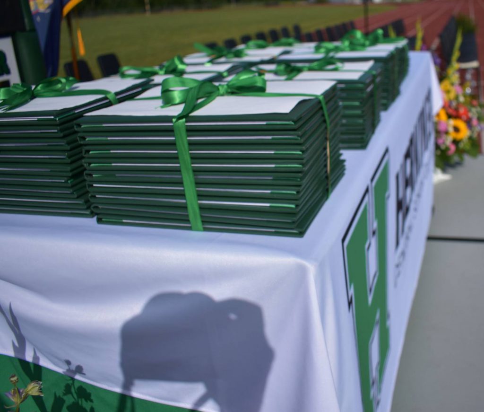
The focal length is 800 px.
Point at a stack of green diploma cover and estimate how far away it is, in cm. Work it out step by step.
Pixel: (226, 161)
Opposite edges: (86, 168), (338, 153)
Size in the image = √((338 − 86)² + (168 − 153)²) = 252 px
Real size ≈ 30.0 cm
Distance from the camera = focal length × real size ÷ size in the image = 800 × 30.0 ÷ 252 = 95.2 cm
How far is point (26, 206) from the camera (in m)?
1.029
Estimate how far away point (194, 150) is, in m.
0.938
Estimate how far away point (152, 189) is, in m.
0.964
